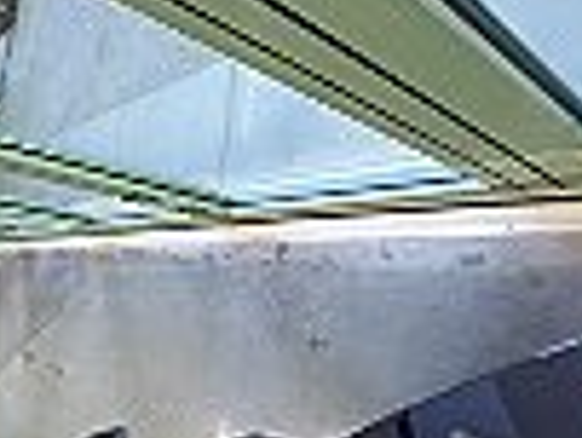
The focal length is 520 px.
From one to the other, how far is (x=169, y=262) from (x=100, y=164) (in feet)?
2.832

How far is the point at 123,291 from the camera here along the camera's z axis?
220.0cm

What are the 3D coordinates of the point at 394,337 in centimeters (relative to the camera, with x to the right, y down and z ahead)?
(23.7, 27.6, 126.2)

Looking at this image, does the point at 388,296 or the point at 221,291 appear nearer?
the point at 388,296

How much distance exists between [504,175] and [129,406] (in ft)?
5.422

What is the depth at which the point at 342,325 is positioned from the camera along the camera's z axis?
4.502ft

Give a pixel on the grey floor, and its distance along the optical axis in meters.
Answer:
(158, 319), 1.972 meters

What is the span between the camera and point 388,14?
499mm

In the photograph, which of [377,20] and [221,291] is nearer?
[377,20]

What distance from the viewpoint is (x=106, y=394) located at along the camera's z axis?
2.141 meters

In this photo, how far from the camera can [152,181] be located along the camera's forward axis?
134.2cm

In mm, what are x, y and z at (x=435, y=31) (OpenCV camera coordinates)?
(139, -184, 529)

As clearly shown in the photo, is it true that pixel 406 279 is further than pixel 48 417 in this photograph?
No

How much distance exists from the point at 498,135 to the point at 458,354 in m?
0.540

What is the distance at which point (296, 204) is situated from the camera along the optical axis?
1447mm

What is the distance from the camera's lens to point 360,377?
51.36 inches

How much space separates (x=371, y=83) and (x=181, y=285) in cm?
143.5

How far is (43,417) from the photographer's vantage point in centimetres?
253.9
